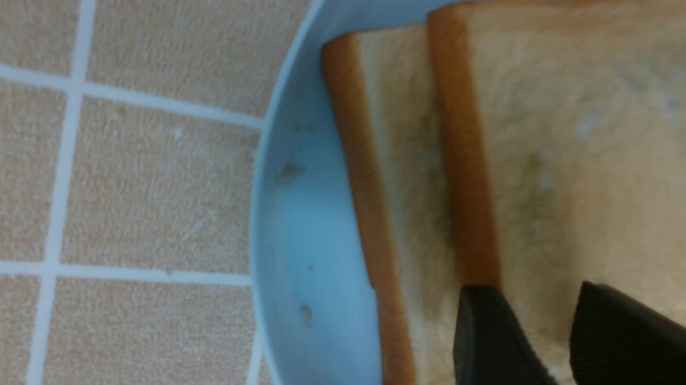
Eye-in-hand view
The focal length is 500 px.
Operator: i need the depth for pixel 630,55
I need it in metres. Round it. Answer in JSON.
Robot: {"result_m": 0.13}
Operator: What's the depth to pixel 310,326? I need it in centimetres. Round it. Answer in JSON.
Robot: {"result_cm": 13}
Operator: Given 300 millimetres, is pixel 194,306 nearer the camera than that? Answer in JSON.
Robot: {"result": true}
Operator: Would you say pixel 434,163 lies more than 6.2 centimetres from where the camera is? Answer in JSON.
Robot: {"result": true}
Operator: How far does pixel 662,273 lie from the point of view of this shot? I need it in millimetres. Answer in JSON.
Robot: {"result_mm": 141}
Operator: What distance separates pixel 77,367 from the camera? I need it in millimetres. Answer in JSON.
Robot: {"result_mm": 114}
